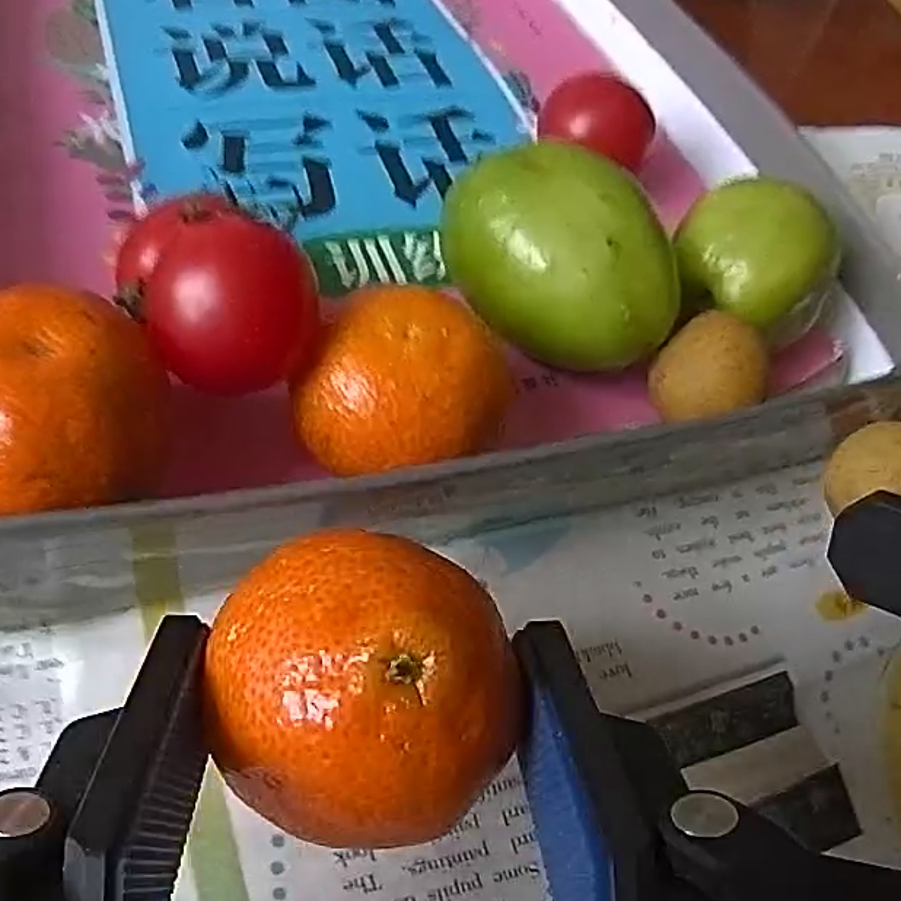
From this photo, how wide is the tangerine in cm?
It measures about 4 cm.
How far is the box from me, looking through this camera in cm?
The box sits about 14 cm away.
